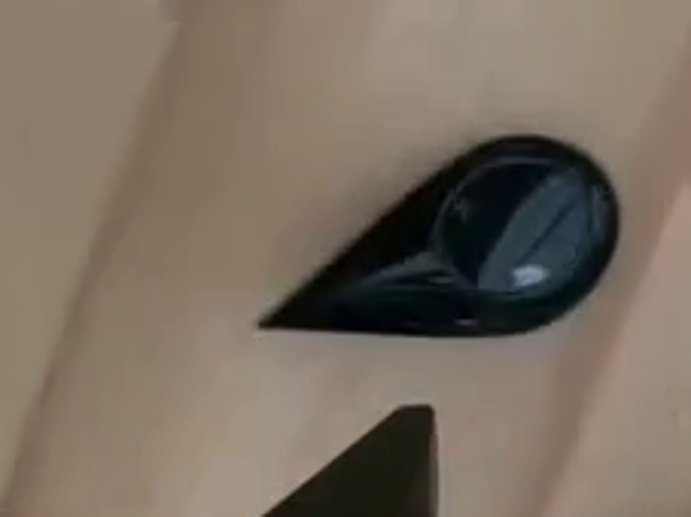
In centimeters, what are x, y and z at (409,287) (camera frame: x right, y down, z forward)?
(1.7, 0.7, 24.4)

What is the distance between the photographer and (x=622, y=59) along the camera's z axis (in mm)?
258

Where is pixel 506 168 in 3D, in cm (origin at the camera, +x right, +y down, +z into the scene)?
(4.2, -2.3, 25.0)

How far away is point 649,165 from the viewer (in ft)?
0.862

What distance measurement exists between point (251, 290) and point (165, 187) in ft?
0.108

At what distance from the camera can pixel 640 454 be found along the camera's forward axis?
27.4 cm

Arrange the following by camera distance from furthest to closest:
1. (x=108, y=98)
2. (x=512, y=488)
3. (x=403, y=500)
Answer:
(x=512, y=488)
(x=108, y=98)
(x=403, y=500)

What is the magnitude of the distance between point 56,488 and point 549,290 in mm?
135

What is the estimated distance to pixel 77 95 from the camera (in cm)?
24.7

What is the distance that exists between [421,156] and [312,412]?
7.3cm

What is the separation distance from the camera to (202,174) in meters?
0.252

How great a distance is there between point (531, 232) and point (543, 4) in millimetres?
60

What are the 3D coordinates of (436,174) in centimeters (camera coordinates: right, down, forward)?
(2.4, -2.1, 25.2)

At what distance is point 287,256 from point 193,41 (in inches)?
2.26

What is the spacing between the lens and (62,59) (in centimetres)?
24.6

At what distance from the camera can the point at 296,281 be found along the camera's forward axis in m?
0.257

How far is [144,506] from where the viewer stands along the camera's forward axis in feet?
0.857

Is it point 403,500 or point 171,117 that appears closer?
point 403,500

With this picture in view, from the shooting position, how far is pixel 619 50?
258 millimetres

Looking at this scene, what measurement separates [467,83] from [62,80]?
98mm

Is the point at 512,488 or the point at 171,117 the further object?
the point at 512,488

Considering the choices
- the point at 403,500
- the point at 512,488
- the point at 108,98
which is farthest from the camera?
the point at 512,488
